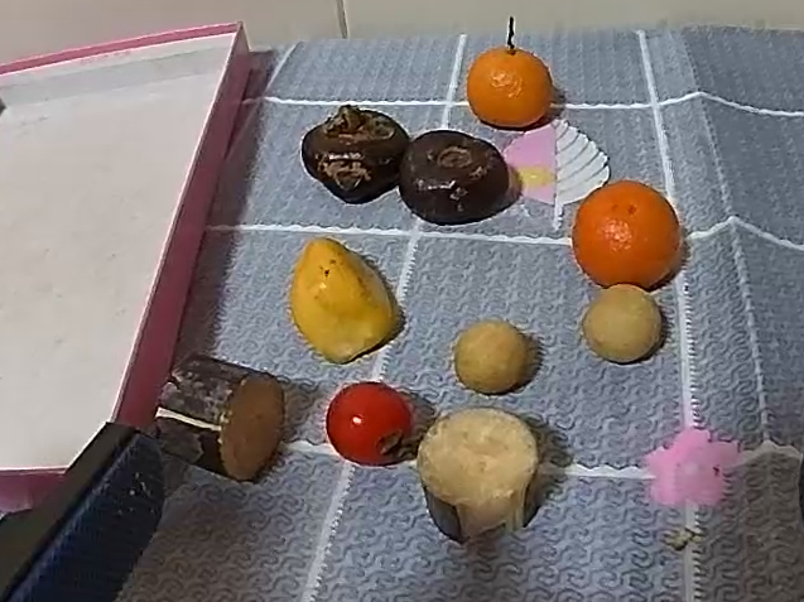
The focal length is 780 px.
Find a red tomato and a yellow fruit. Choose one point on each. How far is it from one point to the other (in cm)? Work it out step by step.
Red tomato: at (366, 418), depth: about 21.7 cm
Yellow fruit: at (338, 304), depth: about 25.6 cm
Offset in the image plane: about 3.1 cm
Depth offset = 25.6 - 21.7 = 3.9 cm
Straight-line distance = sqrt(offset in the image plane^2 + depth offset^2) = sqrt(3.1^2 + 3.9^2) = 5.0 cm
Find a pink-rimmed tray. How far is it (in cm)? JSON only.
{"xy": [1, 304], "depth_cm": 28.9}
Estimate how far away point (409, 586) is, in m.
0.194
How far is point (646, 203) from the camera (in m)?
0.268
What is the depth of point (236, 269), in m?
0.302
